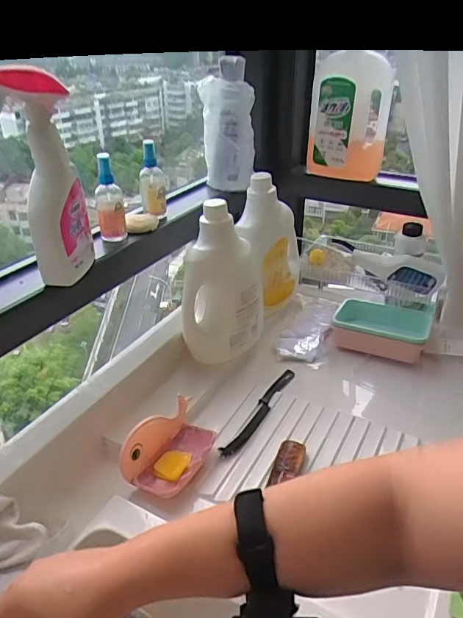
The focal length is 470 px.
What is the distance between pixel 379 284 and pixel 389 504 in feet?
2.38

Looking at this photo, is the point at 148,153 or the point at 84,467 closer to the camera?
the point at 84,467

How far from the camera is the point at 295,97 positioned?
1010 mm

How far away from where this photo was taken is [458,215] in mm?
891

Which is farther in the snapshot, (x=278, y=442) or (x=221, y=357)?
(x=221, y=357)

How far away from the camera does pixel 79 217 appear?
2.140 ft

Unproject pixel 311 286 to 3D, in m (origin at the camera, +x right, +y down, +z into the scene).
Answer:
(0.180, -0.051, 1.069)

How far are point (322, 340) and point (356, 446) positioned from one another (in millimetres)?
249

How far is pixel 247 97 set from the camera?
895 mm

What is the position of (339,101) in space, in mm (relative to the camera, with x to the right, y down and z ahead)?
(208, -398, 909)

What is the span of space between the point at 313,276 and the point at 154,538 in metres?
0.79

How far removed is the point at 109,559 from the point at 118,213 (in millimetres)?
515

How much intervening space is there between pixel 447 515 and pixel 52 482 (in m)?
0.52

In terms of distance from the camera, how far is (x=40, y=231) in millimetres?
602

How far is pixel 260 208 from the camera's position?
2.921 ft

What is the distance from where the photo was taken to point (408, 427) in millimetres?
733

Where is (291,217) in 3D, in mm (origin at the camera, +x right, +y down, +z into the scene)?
(121, -185, 956)

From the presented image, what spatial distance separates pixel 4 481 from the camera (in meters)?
0.61

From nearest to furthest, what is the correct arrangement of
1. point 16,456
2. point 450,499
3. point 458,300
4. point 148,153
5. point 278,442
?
point 450,499
point 16,456
point 278,442
point 148,153
point 458,300

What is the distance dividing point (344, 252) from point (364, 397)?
0.40 metres

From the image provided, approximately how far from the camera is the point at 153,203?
0.84 metres

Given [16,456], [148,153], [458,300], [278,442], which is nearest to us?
[16,456]

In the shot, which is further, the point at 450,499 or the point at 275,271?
the point at 275,271
